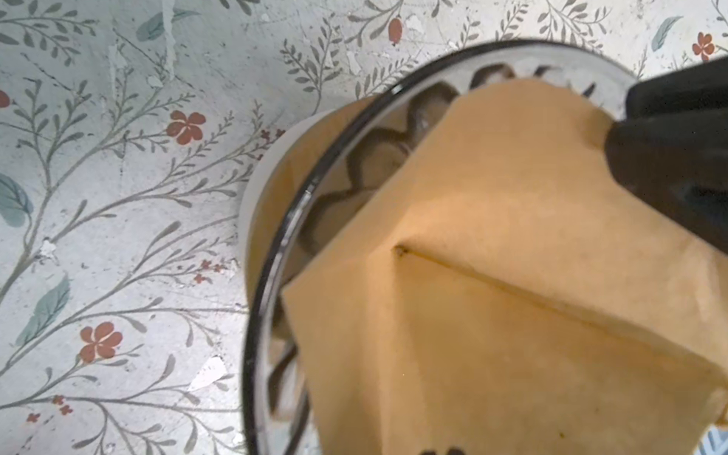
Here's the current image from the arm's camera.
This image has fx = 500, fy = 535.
what is distance of pixel (88,50) to the camera
(A) 20.5 centimeters
(B) 34.5 centimeters
(C) 12.2 centimeters
(D) 58.1 centimeters
-> A
I'm trying to figure out if pixel (157,316) or pixel (636,38) is closer to the camera. Which?
(A) pixel (636,38)
(B) pixel (157,316)
-> B
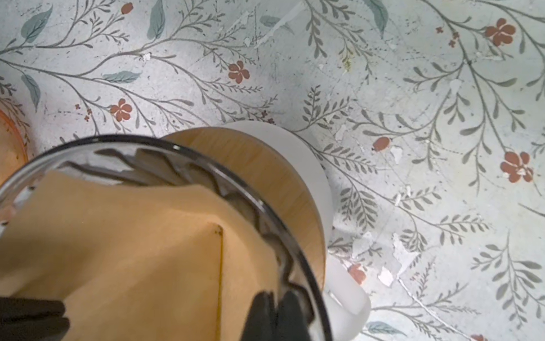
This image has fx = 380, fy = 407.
what is distance of pixel (419,315) to the camera
(A) 44.4 centimeters
(B) 77.3 centimeters
(C) 134.5 centimeters
(D) 25.5 centimeters
-> D
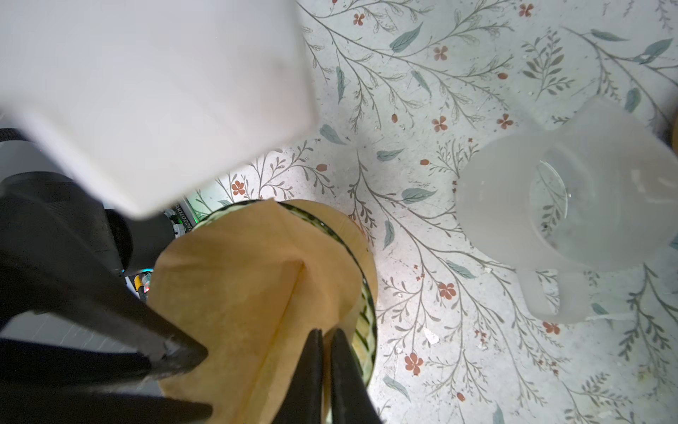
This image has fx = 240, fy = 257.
what is distance of pixel (126,234) to the camera
(A) 52.5 centimeters
(B) 81.4 centimeters
(C) 33.9 centimeters
(D) 21.8 centimeters
-> D
